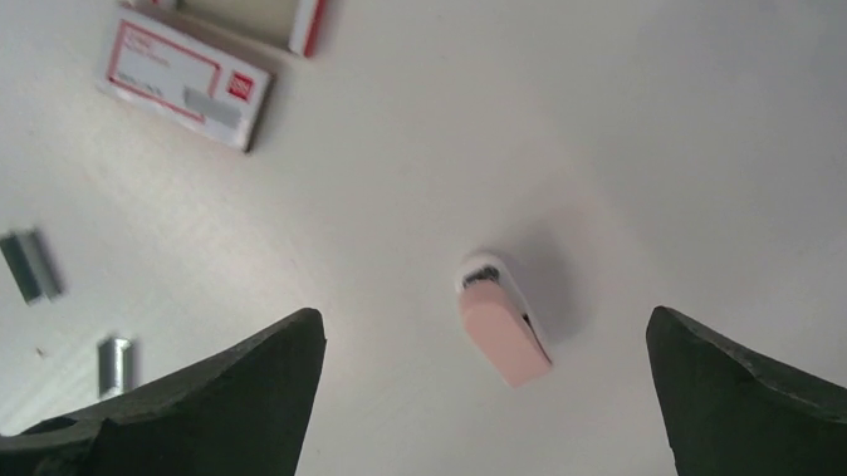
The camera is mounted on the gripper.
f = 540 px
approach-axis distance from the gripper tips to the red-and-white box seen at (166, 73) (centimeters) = 13
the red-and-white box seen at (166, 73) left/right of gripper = left
